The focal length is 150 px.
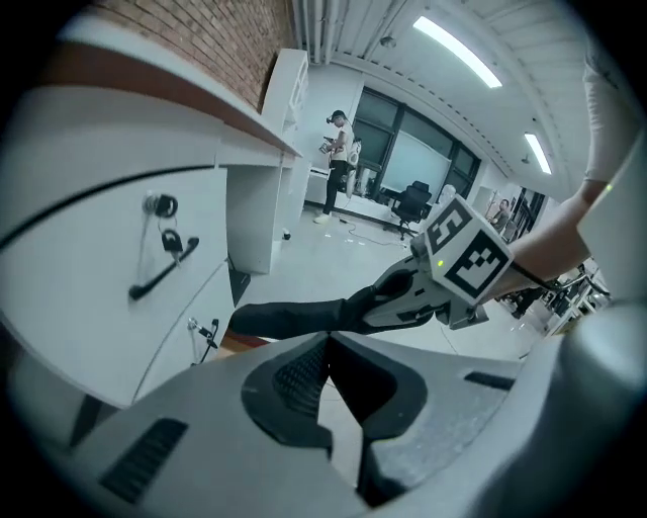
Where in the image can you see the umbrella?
(294, 318)

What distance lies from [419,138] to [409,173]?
835 mm

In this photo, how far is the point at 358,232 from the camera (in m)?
2.250

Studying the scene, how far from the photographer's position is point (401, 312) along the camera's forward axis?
0.542 ft

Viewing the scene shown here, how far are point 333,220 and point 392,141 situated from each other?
2.129 m

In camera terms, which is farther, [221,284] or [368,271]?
[368,271]

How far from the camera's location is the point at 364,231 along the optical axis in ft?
7.820

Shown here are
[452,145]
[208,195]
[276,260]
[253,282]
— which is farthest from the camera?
[452,145]

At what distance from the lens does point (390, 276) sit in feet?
0.685

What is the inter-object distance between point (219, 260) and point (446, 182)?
14.890 feet

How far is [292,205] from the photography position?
1634 millimetres

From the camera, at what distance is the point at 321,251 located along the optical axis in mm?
1440

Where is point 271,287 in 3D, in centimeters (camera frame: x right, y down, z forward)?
(-32.8, 19.7, 88.1)

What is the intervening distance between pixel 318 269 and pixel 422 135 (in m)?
3.699

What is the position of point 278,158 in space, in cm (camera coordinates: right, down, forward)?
(-21.4, -43.9, 60.7)

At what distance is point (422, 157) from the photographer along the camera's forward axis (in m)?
2.711

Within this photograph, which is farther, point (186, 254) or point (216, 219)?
point (216, 219)

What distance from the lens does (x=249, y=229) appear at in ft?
2.570
